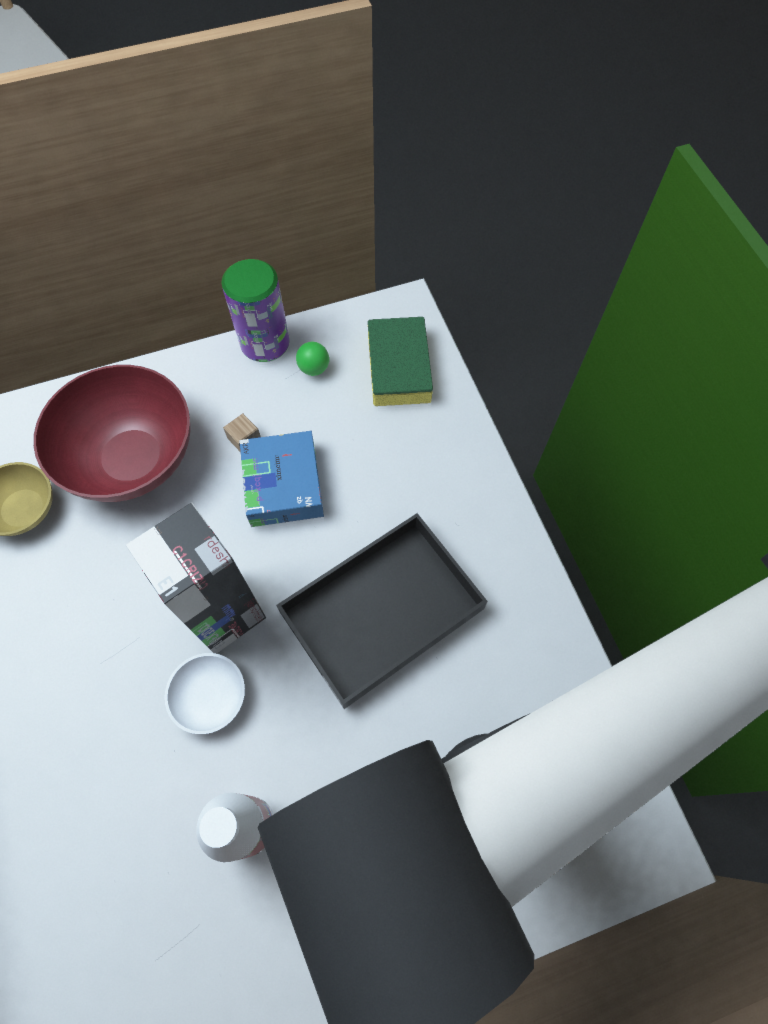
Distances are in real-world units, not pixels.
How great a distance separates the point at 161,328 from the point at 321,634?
0.733 metres

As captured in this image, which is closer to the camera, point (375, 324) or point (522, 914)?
point (522, 914)

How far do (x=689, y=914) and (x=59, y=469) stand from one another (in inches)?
30.71

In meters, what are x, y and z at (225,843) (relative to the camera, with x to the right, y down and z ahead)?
(-0.127, 0.266, 0.554)

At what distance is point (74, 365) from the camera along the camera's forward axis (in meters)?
1.233

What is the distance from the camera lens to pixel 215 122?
3.046 feet

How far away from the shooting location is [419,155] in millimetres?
2293

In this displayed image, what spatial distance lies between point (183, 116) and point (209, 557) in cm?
65.0

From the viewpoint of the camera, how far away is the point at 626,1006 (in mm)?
449

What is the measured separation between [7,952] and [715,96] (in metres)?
2.986

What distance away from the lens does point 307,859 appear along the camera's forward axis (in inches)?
10.97

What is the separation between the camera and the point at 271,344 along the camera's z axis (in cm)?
87.7

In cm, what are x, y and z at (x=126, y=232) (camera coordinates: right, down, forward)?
(-38.4, -41.7, 103.0)

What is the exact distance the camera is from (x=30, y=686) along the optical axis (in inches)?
29.02

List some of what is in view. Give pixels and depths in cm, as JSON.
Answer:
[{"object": "sponge", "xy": [399, 361], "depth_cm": 87.1}, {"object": "bottle", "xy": [232, 826], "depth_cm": 55.9}]

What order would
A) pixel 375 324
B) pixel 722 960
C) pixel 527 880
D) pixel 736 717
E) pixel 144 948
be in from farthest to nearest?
pixel 375 324, pixel 144 948, pixel 722 960, pixel 736 717, pixel 527 880

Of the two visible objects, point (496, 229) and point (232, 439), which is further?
point (496, 229)

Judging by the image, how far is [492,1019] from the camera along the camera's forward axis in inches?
20.52
